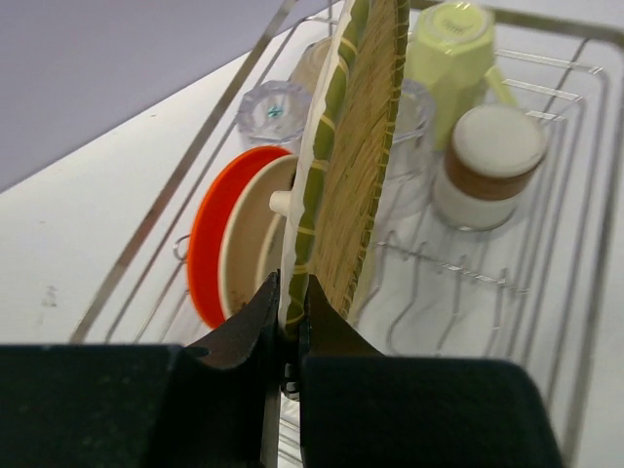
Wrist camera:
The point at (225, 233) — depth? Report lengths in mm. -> 234 mm
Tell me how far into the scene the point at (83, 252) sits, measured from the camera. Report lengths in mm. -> 413 mm
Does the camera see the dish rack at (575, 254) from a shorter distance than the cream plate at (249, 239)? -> No
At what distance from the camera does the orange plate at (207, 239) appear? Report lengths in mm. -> 244 mm
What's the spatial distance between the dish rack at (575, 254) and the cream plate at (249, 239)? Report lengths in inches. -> 11.9 in
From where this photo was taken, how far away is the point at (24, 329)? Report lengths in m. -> 0.385 m
